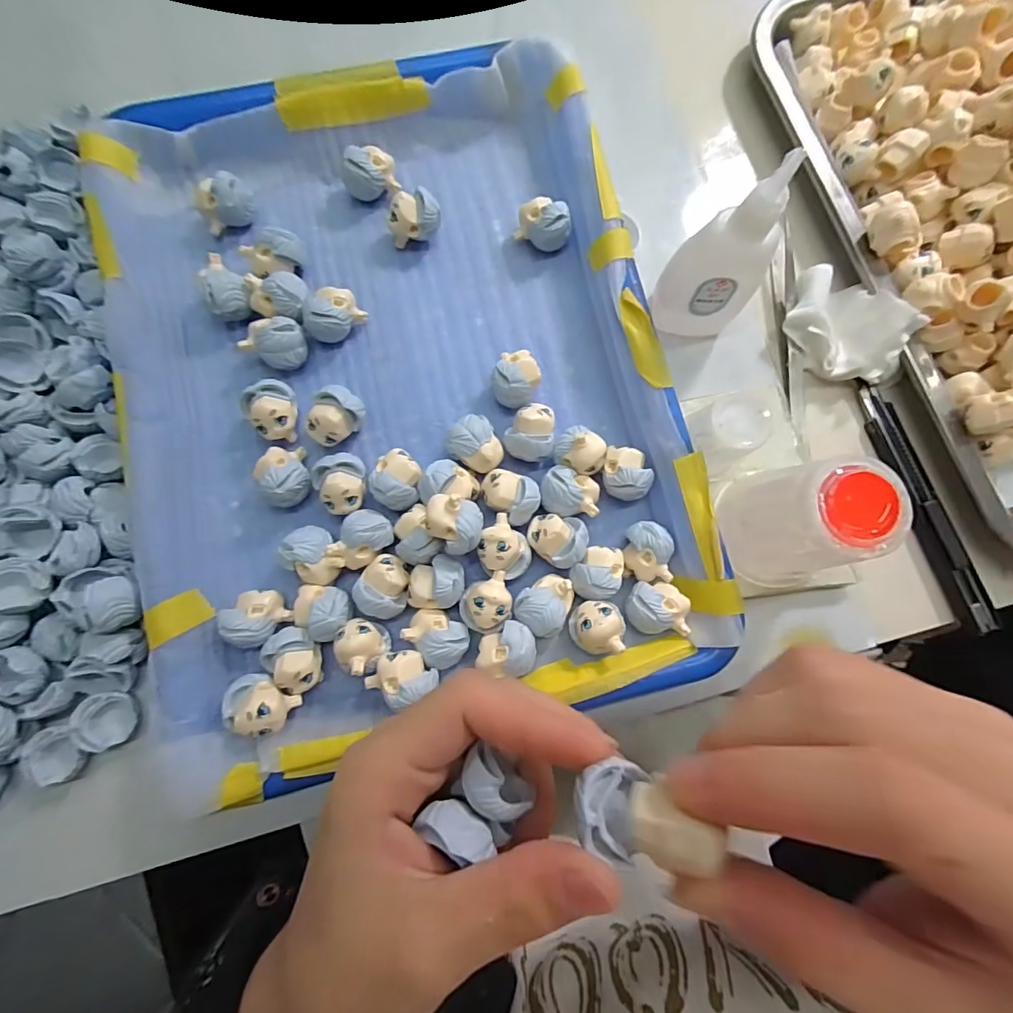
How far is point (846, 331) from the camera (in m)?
0.233
